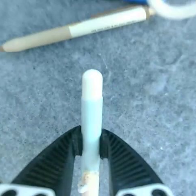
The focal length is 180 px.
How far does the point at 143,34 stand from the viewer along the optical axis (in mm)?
160

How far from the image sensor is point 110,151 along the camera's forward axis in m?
0.11

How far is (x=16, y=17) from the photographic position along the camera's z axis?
0.17m

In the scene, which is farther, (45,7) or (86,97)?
(45,7)

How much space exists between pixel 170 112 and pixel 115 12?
100mm

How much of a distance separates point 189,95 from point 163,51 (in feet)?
0.15

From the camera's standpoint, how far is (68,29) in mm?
156

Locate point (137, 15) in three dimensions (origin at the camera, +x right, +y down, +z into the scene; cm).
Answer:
(3.3, -6.8, 15.1)

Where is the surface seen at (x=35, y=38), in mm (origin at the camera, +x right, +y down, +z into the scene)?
(-54, -52, 162)

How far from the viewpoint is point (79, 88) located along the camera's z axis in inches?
6.75

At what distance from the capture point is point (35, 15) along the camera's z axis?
166 millimetres

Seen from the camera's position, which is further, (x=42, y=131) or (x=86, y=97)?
(x=42, y=131)

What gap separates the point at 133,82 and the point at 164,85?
2.7 cm

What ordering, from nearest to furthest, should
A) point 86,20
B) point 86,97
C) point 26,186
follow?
point 26,186, point 86,97, point 86,20

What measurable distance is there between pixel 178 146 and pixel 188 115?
0.100 feet

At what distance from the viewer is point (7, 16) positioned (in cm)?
16.9

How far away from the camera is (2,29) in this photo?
0.561 ft
